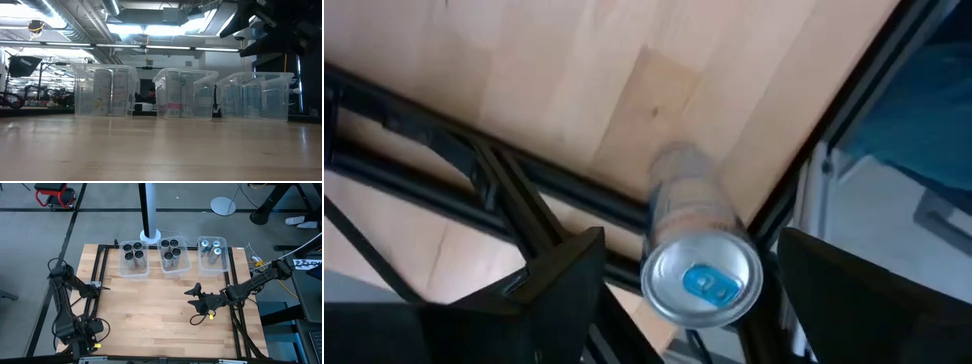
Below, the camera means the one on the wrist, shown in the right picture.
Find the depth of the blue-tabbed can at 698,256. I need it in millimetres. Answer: 150 millimetres.
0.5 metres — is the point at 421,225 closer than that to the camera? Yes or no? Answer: Yes.
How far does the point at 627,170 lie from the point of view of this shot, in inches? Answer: 10.5 inches.
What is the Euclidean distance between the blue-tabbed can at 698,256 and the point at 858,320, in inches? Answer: 3.4 inches.
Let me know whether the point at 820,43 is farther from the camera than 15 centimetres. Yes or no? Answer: Yes.
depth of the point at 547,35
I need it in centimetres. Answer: 22.8 centimetres.
